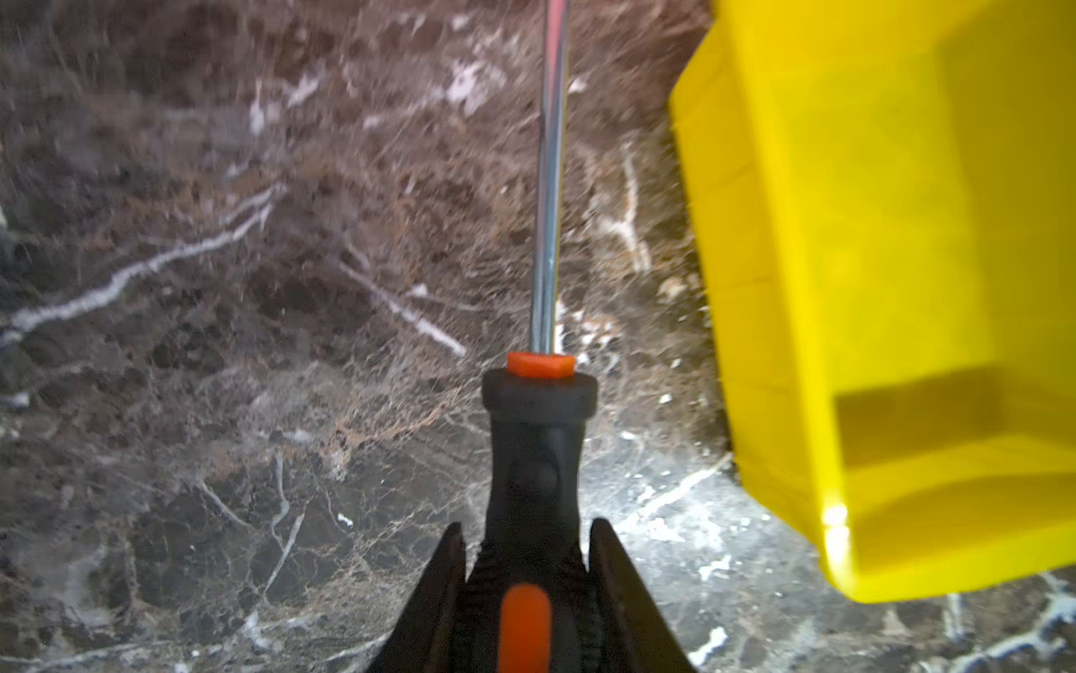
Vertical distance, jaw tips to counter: 5 inches.
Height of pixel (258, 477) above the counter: 0 inches.
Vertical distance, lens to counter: 8 inches.
